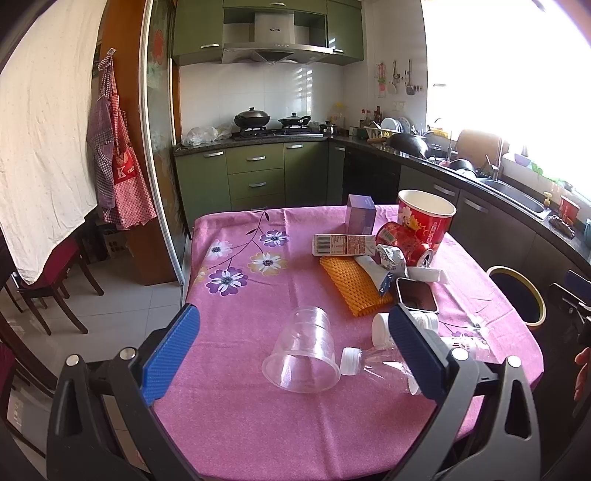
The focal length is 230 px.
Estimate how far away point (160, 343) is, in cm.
7.2
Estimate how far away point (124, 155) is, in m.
0.853
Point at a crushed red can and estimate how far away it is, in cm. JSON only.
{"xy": [392, 234], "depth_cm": 39.4}
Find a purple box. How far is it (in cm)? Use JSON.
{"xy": [360, 219], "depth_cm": 45.6}
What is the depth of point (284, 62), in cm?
173.8
